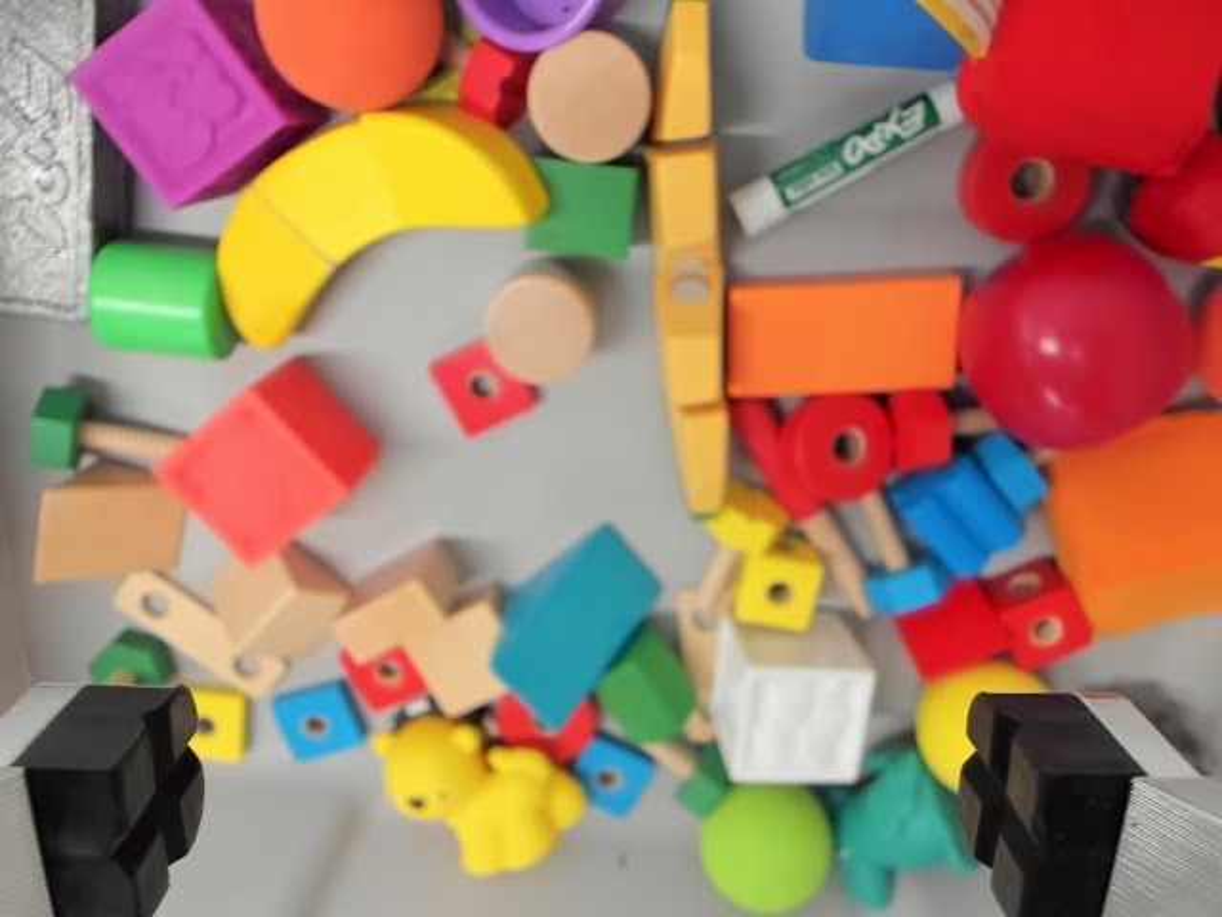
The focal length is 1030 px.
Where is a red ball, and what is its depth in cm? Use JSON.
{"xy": [1075, 337], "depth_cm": 34.3}
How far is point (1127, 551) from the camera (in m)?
0.412
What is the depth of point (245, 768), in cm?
49.7
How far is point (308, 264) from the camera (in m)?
0.375
